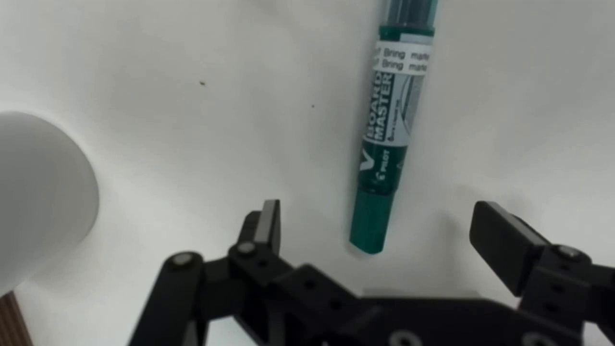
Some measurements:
Along the camera's viewing axis, the green marker at (388, 116) is 0.15 metres out.
Along the camera's viewing axis, pixel (532, 158) is 0.17 metres out.
Along the camera's viewing axis, pixel (100, 267) is 0.21 metres out.
Along the camera's viewing axis, pixel (346, 186) is 0.18 metres out.
Along the camera's viewing axis, pixel (291, 198) is 0.19 metres out.
